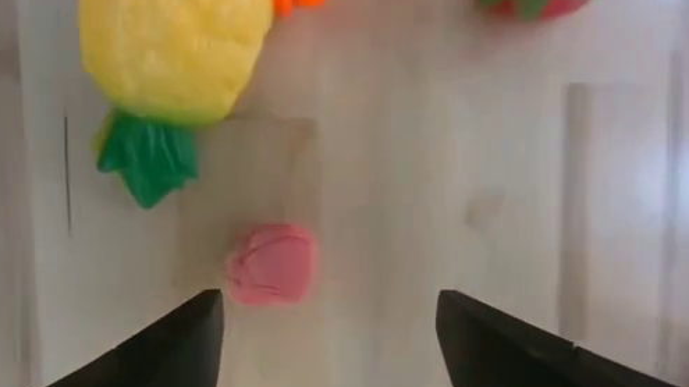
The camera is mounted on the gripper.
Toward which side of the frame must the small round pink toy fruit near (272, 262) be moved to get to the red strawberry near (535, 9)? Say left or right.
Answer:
Right.
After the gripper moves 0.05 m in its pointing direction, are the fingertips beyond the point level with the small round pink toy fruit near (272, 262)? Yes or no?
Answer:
Yes.
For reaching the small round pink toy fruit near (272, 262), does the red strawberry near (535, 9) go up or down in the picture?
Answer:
Down.
